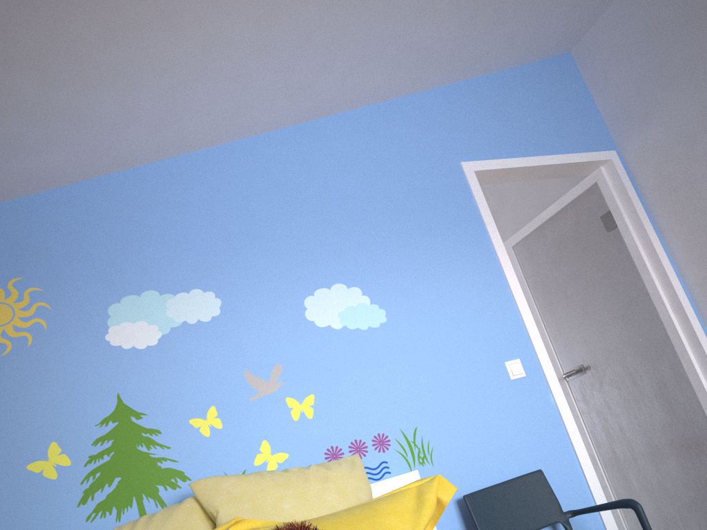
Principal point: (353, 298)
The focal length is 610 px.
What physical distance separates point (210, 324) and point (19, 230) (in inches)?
29.3

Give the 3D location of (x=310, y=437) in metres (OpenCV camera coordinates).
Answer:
(-0.16, 0.51, 2.24)

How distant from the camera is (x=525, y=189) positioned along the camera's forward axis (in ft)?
13.7

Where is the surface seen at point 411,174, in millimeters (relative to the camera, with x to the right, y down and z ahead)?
(271, -581, 2870)

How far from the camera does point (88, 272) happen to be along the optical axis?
86.7 inches

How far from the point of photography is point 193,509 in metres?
1.80

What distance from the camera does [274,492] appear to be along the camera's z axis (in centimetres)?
180

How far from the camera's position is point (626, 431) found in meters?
3.50

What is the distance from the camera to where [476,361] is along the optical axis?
2.59 metres

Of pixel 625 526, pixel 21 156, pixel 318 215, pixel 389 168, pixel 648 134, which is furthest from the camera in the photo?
pixel 625 526

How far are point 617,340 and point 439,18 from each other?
2026 millimetres

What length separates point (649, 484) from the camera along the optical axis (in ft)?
11.2

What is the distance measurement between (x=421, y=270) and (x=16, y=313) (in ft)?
5.16

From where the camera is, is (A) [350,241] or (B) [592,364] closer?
(A) [350,241]

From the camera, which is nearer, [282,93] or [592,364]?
[282,93]

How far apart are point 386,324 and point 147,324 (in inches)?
36.9

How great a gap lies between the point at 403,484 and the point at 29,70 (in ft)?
5.82

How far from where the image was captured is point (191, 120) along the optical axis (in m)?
2.34

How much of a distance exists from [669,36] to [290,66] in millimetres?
1992

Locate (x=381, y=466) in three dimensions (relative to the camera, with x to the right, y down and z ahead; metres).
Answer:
(0.10, 0.63, 2.28)

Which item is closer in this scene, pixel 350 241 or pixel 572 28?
pixel 350 241

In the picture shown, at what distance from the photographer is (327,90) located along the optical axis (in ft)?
8.65

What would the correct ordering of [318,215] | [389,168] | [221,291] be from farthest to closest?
[389,168] → [318,215] → [221,291]
